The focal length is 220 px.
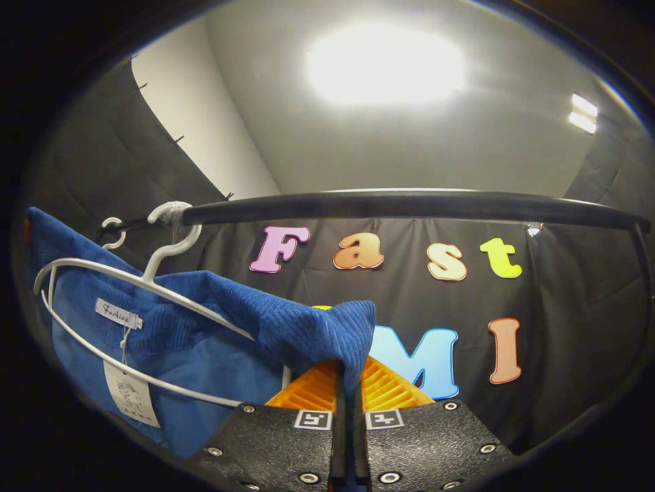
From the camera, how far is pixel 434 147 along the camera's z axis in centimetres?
157.7

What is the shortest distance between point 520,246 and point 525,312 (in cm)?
43.4

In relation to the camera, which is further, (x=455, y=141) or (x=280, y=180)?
(x=280, y=180)

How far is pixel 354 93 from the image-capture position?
1.297 m

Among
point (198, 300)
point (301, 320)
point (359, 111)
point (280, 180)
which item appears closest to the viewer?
point (301, 320)

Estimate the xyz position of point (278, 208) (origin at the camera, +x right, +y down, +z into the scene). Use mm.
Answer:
(-31, -27, 132)

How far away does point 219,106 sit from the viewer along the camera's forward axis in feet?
4.290

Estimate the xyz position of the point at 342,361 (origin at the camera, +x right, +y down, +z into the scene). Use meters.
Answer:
(0.007, 0.078, 0.114)

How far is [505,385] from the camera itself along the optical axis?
0.387 meters

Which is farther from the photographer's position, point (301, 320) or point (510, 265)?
point (510, 265)

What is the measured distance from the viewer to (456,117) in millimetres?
1243

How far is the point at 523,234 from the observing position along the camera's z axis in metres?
0.816

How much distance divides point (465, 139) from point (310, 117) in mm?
1352

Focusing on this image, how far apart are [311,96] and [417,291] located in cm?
176.0

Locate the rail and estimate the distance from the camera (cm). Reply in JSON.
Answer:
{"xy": [416, 203], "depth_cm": 10.5}

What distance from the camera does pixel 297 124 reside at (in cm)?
165.3

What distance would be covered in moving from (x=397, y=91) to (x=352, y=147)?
728mm

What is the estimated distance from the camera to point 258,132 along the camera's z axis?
5.850 ft
